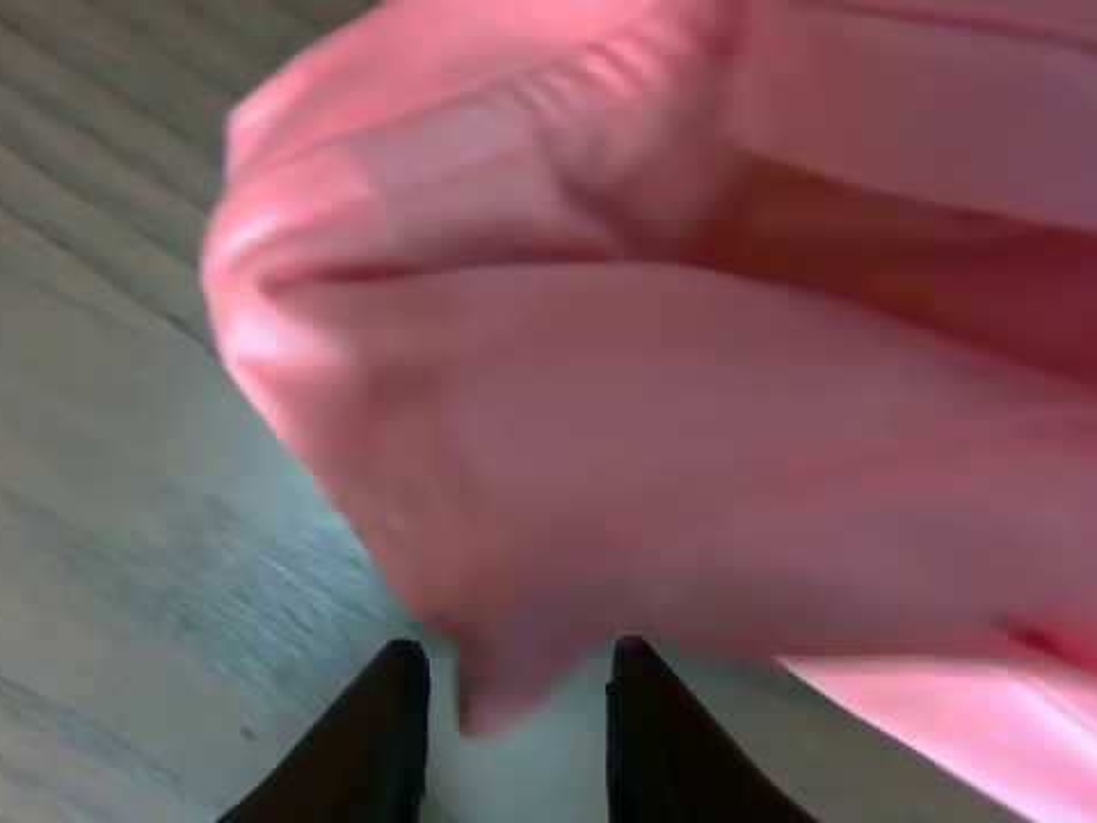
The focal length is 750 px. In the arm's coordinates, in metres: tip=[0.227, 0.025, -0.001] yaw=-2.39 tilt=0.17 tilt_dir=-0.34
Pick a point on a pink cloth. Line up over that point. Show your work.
Pink cloth: at (716, 289)
Going straight down, the gripper lands at: (503, 615)
Error right in the image ≈ 0.025 m
Error up in the image ≈ 0.048 m
Image right, in the arm's axes = (cos(yaw), sin(yaw)) = (cos(-2.39), sin(-2.39)) = (-0.731, -0.683)
Image up, in the arm's axes = (-sin(yaw), cos(yaw)) = (0.683, -0.731)
Move = error right * image right + error up * image up = 0.025 * (-0.731, -0.683) + 0.048 * (0.683, -0.731) = (0.015, -0.052) m
New position = tip + move = (0.227, 0.025) + (0.015, -0.052) = (0.242, -0.027) m
Length of the move = sqrt(0.015^2 + (-0.052)^2) = 0.054 m
Lined up before moving (within 0.02 m)? 0.054 >= 0.02, so no
